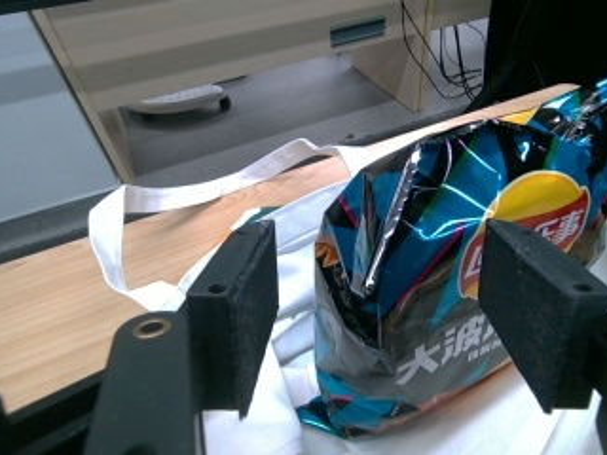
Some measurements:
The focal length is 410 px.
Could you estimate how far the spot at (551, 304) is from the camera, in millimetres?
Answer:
71 mm
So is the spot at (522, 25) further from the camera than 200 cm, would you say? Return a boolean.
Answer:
false
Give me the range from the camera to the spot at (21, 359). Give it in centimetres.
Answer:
33.7 cm
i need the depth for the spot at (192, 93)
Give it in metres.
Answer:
1.838 m
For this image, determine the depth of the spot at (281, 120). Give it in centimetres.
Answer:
182.2 cm
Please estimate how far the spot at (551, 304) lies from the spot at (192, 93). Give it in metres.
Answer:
1.937 m
